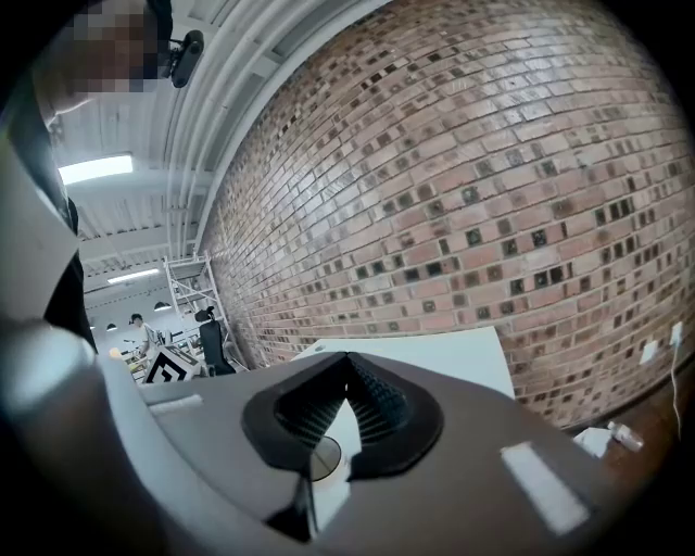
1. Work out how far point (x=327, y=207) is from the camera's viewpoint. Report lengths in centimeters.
66.9 cm
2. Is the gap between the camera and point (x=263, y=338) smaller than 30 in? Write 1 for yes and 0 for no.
0
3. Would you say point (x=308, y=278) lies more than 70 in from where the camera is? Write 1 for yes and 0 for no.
0
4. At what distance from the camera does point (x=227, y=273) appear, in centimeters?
154.8 cm
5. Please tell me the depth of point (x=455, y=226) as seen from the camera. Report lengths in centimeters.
42.9 cm
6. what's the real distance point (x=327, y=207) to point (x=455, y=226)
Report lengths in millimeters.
494 mm
